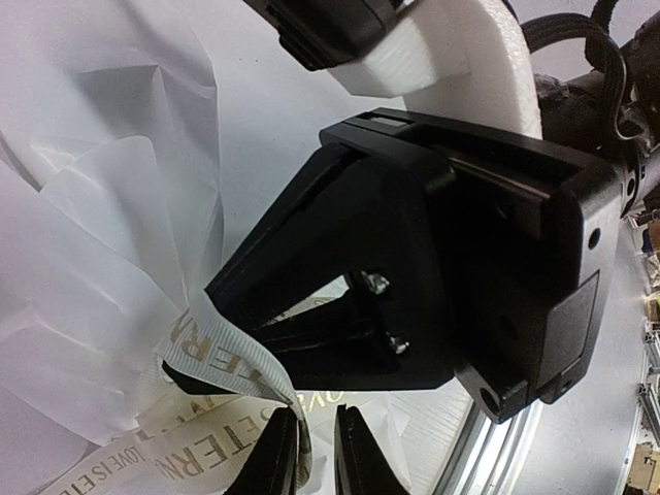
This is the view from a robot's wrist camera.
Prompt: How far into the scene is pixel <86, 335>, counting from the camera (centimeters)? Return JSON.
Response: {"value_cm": 9.9}

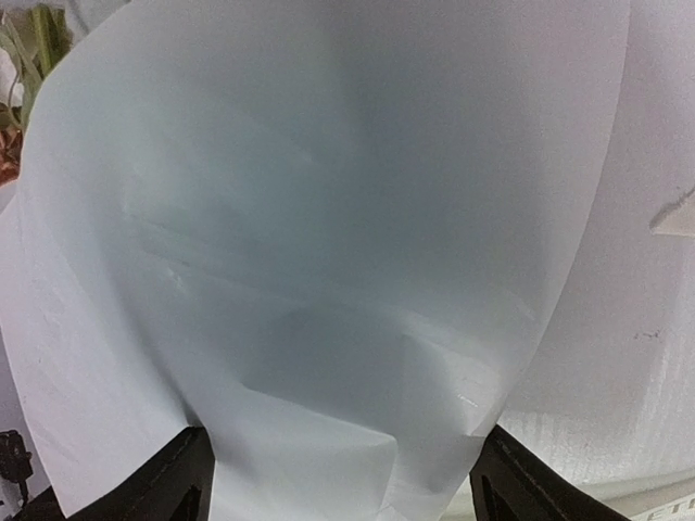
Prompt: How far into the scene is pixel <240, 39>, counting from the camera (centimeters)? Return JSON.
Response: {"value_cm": 7.6}

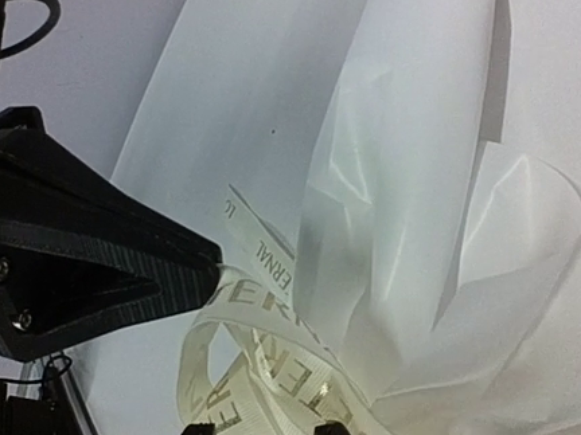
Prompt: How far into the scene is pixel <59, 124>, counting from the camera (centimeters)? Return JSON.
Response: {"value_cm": 55.2}

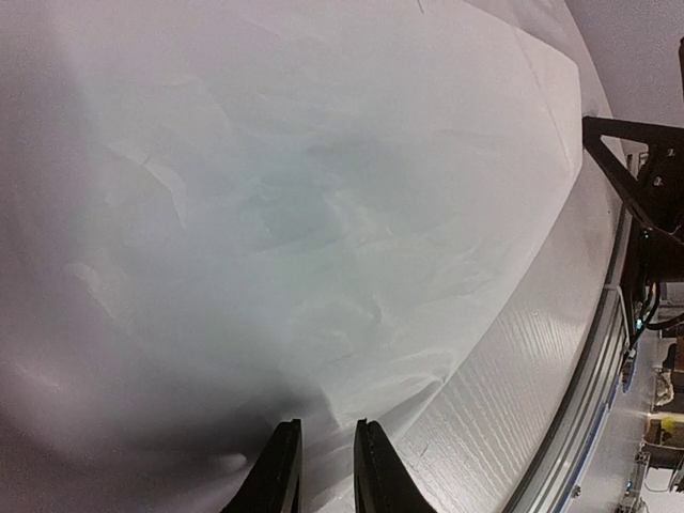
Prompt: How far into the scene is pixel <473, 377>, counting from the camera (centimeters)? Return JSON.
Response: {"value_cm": 14.6}

